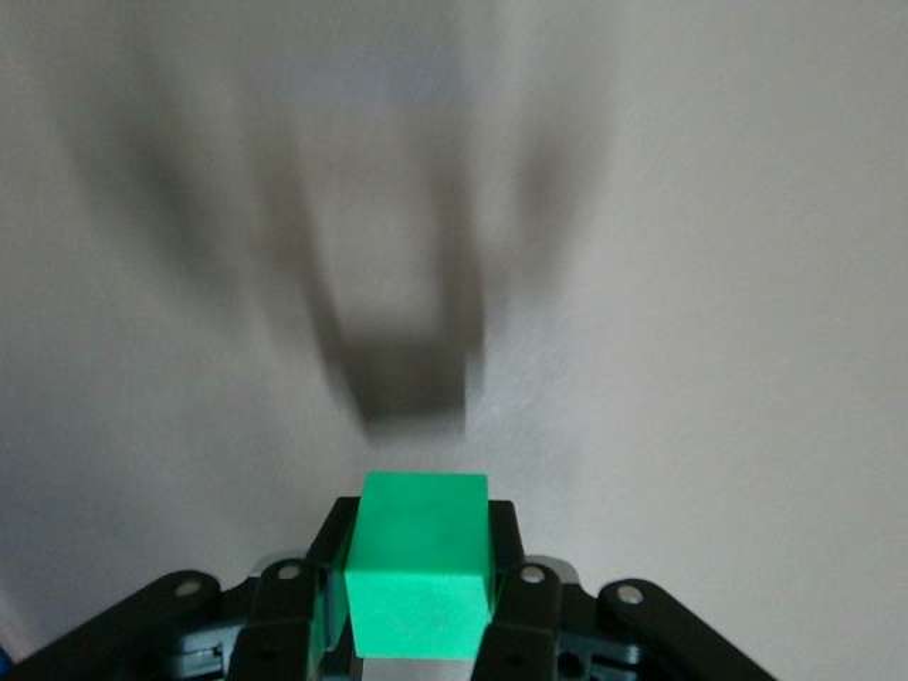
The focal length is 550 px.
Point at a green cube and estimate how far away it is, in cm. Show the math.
Pixel: (420, 565)
Edge pixels: (345, 566), (491, 566)
Size in the image = 491 − 345 = 146 px
Real size ≈ 3.4 cm
Depth = focal length × real size / size in the image = 550 × 3.4 / 146 = 12.8 cm
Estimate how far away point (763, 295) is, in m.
0.168
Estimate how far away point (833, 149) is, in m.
0.146
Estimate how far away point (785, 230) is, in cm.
15.8
